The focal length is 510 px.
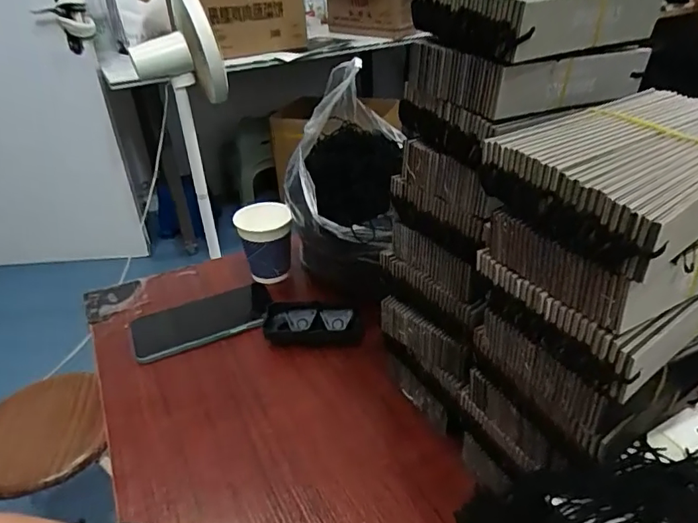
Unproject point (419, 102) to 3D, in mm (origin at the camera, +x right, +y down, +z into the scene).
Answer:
(52, -118, 373)

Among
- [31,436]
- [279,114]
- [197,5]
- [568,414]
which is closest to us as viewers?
[568,414]

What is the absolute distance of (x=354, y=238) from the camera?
1.719ft

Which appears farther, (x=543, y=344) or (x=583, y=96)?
(x=583, y=96)

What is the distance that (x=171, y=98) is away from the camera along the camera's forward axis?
64.64 inches

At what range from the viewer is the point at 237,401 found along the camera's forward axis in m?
0.51

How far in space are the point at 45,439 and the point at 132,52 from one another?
3.787 ft

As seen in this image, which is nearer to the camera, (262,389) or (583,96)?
(583,96)

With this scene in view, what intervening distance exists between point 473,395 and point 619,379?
0.16 m

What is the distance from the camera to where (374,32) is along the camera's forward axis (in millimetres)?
2147

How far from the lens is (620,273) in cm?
23.0

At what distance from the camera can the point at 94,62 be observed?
1.77 m

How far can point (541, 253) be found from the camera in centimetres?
27.6

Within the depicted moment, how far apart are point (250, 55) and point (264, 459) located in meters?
1.66

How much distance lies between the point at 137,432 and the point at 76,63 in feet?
5.89

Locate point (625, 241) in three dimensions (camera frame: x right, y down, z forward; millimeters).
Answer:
(119, -9, 218)

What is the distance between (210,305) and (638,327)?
1.550 ft

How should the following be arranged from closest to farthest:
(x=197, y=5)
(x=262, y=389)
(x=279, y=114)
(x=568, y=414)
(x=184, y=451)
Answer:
(x=568, y=414) < (x=184, y=451) < (x=262, y=389) < (x=197, y=5) < (x=279, y=114)

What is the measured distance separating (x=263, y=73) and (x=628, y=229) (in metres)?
1.87

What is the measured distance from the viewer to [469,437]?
16.42 inches

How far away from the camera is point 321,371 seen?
539 mm

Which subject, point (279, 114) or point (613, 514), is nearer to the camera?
point (613, 514)

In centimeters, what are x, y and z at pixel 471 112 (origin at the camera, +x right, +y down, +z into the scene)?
(8.0, -9.7, 32.9)
